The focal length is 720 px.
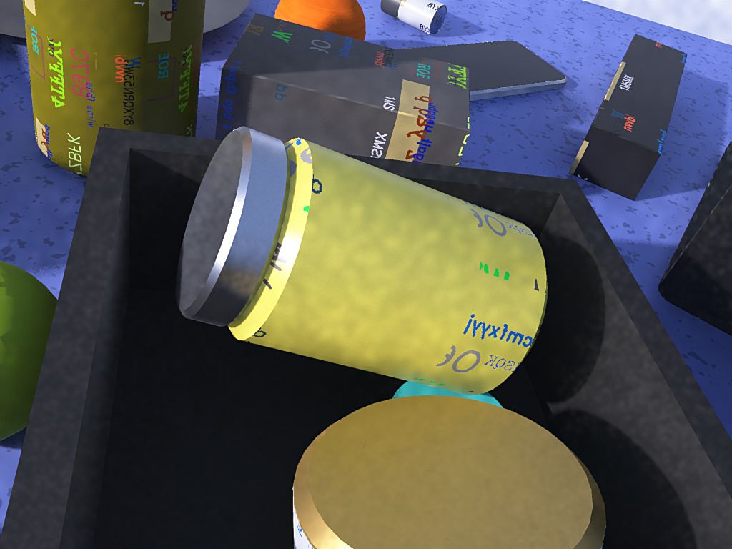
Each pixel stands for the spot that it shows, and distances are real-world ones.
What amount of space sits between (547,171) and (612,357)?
0.23m

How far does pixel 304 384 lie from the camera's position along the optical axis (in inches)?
11.49

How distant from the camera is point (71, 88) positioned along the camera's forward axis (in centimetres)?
32.4

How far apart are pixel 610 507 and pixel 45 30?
30.1 centimetres

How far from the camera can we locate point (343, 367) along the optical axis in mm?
303

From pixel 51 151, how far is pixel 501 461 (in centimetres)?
27.1

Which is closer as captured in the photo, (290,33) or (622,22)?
(290,33)

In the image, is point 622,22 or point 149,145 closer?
point 149,145

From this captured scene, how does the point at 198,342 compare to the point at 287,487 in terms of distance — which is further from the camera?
the point at 198,342

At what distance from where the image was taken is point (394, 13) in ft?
1.97

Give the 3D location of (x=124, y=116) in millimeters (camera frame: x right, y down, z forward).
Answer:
(-113, -74, 335)

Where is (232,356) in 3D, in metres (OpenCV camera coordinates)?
(-0.055, 0.034, 0.294)

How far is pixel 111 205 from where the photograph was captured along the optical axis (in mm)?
237

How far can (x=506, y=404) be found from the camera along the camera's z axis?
12.13 inches

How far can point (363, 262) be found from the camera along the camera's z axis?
21.1 centimetres

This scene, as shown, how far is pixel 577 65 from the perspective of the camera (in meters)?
0.62

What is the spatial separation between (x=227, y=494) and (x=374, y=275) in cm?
9.8
